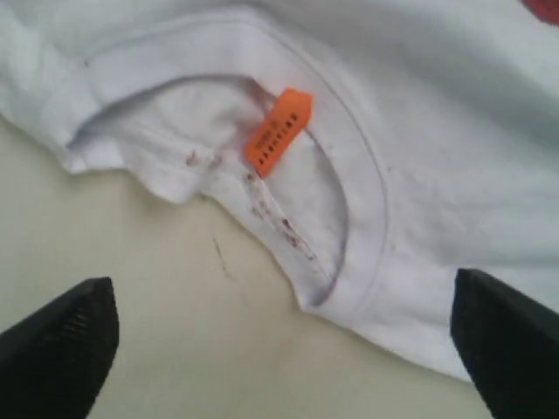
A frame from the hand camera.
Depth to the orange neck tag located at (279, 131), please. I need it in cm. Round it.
That's 18 centimetres.
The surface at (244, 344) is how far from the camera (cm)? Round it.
Its depth is about 27 centimetres.
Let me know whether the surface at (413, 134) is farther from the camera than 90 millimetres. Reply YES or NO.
YES
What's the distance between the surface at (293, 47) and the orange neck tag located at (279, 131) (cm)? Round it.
approx 3 centimetres
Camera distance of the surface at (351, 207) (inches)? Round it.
8 inches.
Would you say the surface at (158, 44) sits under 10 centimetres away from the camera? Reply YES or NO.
NO
